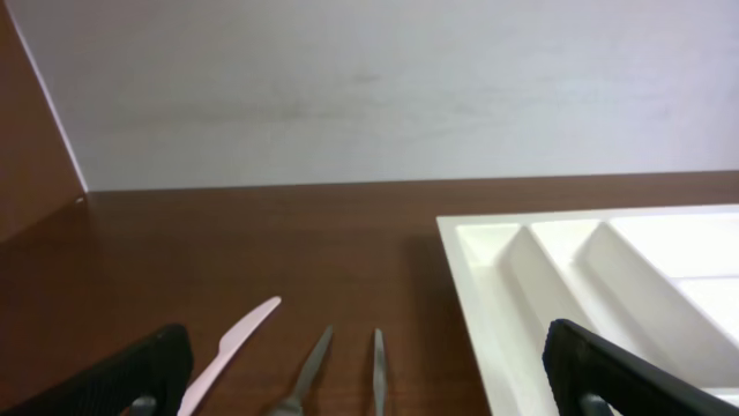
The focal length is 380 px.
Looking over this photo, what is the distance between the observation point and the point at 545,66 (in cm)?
54.8

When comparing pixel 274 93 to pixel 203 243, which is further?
pixel 274 93

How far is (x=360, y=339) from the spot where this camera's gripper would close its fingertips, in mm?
250

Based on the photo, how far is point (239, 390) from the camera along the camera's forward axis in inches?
11.47

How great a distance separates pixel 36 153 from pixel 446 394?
0.678m

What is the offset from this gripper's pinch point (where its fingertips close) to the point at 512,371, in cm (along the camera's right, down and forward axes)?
(10.9, 9.2, 19.2)

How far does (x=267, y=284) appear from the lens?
1.335 feet

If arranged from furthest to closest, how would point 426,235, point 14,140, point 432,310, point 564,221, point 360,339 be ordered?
point 14,140 → point 426,235 → point 564,221 → point 432,310 → point 360,339

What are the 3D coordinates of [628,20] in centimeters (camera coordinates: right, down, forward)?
(35.6, -26.1, 51.4)

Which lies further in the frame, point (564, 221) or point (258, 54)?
point (258, 54)

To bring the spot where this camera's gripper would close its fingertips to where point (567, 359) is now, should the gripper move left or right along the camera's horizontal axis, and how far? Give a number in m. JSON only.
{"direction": "right", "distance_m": 0.046}

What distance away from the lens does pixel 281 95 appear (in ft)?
1.917

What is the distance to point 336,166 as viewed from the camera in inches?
24.98

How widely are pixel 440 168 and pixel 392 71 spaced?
17.6 centimetres

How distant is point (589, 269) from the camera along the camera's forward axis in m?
0.392

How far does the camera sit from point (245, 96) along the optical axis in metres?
0.585

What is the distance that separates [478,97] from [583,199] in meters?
0.215

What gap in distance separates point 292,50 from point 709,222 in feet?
1.834

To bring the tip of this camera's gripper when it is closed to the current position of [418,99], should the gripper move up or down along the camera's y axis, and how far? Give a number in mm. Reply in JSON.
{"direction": "up", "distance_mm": 202}

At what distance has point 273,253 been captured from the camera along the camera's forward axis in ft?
1.507

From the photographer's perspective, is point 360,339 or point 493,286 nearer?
point 360,339

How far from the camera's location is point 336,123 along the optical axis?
1.974 ft

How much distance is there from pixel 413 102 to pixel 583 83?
253 millimetres

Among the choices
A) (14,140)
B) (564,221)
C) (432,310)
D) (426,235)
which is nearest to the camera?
(432,310)

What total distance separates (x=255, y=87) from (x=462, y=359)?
0.486 meters

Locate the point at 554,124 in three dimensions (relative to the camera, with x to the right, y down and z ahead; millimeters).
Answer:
(287, -133, 585)

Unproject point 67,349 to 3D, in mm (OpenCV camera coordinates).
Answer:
(-278, 128, 338)
